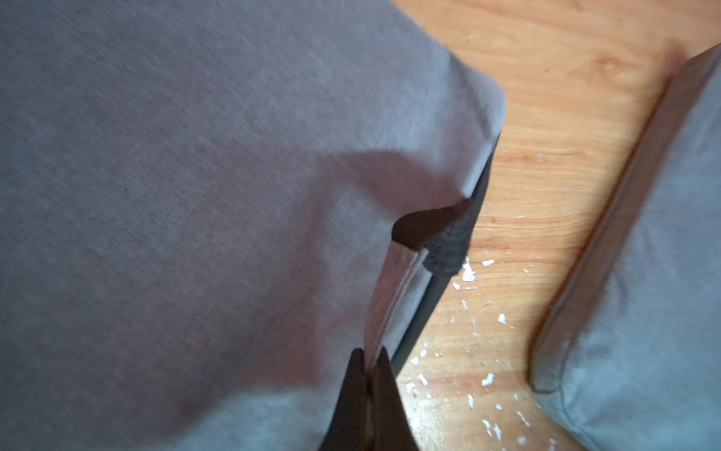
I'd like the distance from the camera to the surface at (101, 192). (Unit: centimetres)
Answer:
11.1 cm
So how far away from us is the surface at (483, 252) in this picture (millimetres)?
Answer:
211 mm
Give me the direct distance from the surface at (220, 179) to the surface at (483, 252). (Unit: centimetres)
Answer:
19.7 cm
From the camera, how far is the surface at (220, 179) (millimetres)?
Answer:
125 mm
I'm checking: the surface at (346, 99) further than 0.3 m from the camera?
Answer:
no
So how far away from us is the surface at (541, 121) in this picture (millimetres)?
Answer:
243 mm
